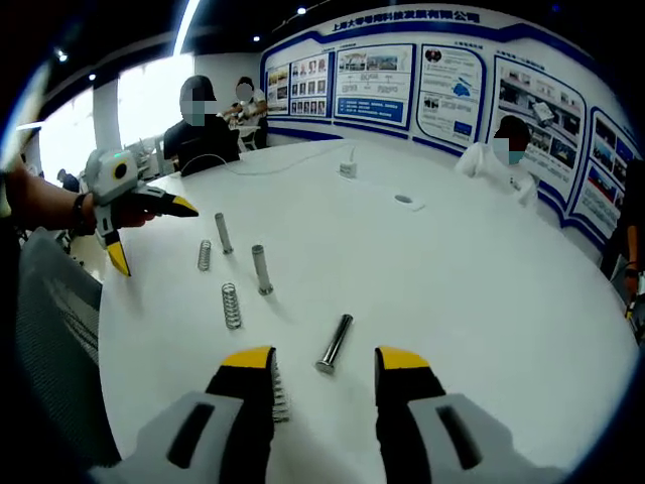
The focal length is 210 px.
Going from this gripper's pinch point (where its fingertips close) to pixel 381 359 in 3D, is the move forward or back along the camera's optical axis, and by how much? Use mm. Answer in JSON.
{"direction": "back", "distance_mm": 38}

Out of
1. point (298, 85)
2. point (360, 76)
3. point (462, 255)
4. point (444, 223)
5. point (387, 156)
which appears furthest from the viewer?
point (298, 85)

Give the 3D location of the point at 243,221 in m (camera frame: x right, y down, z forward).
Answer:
(-0.141, -0.047, 0.341)

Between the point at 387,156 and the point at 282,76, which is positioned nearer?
the point at 387,156

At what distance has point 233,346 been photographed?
6.55 inches

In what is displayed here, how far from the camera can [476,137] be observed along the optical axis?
4.608ft

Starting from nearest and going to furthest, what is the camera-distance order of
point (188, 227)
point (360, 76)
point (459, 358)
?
point (459, 358) < point (188, 227) < point (360, 76)

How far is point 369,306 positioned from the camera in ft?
0.705

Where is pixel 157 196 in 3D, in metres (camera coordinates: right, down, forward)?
(-0.253, -0.079, 0.238)

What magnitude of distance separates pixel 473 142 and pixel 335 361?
85.87 inches

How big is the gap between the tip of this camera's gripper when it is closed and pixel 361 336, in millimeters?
70

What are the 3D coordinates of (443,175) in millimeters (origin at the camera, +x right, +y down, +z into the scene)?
(444, -275, 680)

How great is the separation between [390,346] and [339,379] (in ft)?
0.190

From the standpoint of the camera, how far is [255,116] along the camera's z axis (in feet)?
6.658

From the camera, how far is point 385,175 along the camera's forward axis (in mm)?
574

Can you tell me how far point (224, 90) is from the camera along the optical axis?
3.168 meters

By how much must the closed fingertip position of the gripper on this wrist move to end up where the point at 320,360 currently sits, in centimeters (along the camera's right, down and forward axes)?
(-0.8, 2.8, 2.9)

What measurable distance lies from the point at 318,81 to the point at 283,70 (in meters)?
1.153

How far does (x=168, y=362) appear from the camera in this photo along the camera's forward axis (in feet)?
0.453

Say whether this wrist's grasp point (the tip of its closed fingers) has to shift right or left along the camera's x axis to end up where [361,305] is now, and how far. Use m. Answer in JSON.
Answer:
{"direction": "right", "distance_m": 0.033}

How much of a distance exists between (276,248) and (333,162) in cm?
46.4

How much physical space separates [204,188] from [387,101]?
234.0 cm

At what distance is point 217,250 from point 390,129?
2.459 meters

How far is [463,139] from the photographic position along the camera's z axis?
1521 millimetres

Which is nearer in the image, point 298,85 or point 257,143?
point 257,143

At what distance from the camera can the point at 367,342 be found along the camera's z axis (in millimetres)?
180

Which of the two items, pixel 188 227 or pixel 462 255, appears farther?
pixel 188 227
